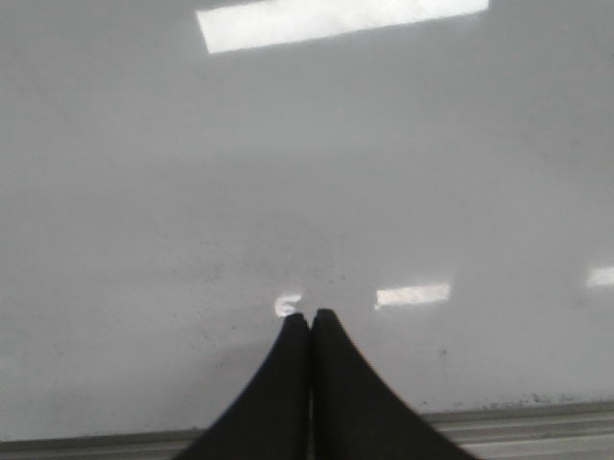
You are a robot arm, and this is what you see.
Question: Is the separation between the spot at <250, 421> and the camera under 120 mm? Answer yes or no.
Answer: yes

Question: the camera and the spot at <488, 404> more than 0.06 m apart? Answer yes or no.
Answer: yes

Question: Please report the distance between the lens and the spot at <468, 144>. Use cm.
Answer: about 16.1 cm

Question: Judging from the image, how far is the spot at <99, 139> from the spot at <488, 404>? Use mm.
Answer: about 155 mm

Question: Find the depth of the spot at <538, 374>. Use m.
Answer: about 0.149 m

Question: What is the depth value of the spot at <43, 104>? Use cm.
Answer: about 16.4 cm

